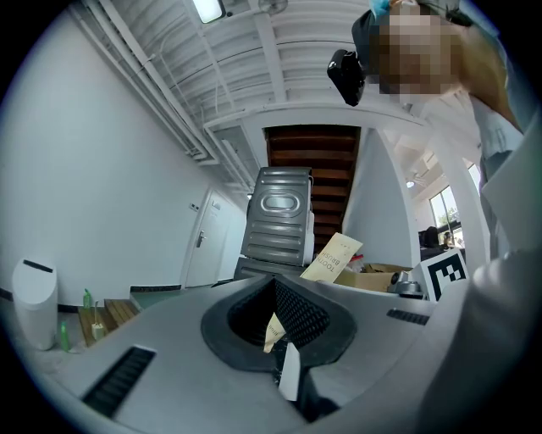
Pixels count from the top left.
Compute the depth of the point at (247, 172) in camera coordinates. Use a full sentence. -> Measured from the camera, the point at (247, 172) is 232 cm away.
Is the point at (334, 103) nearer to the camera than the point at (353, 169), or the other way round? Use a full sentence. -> Of the point at (353, 169) and the point at (334, 103), nearest the camera position is the point at (334, 103).
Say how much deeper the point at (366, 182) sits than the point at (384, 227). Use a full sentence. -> The point at (366, 182) is farther from the camera than the point at (384, 227) by 46 cm.
